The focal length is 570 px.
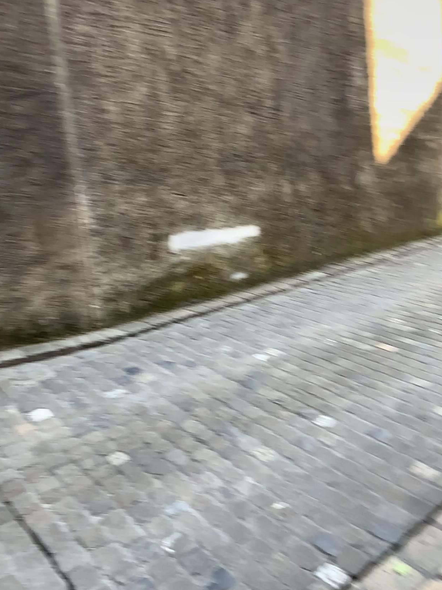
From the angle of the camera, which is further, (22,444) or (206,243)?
(206,243)

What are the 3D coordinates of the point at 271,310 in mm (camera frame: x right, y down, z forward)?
(370, 113, 4210)

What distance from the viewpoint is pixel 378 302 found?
439 centimetres

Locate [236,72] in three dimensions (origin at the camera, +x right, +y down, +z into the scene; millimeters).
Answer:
(116, -1660, 4211)

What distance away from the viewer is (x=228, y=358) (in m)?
3.33

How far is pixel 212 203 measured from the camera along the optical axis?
4204mm

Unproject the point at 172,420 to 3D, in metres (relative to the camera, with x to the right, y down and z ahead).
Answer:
(-0.22, 0.58, 2.63)

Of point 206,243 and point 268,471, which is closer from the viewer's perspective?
point 268,471

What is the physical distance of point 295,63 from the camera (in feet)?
15.4

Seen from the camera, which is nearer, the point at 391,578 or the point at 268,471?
the point at 391,578

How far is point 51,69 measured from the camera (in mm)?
3175

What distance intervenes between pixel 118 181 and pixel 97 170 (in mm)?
167

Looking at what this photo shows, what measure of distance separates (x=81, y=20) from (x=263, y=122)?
67.1 inches

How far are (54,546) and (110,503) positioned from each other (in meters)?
0.26

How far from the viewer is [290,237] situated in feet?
16.2

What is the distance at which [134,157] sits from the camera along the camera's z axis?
3.64 m

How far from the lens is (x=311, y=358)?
334 centimetres

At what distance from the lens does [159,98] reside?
147 inches

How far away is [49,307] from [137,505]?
1.66 metres

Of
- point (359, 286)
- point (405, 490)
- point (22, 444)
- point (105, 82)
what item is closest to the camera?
point (405, 490)

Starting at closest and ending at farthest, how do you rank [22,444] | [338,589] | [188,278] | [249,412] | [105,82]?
[338,589]
[22,444]
[249,412]
[105,82]
[188,278]

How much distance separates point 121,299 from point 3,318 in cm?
76

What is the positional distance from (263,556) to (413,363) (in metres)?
1.79
